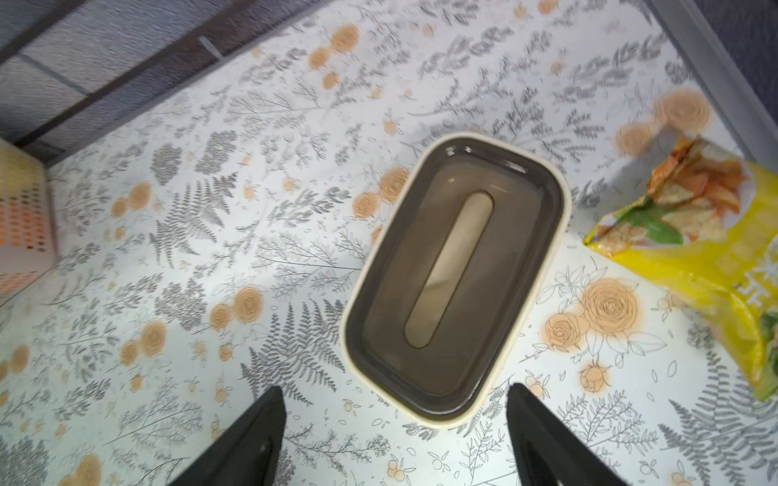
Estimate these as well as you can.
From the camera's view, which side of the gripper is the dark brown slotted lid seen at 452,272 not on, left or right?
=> left
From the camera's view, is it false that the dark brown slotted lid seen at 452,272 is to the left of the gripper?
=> yes
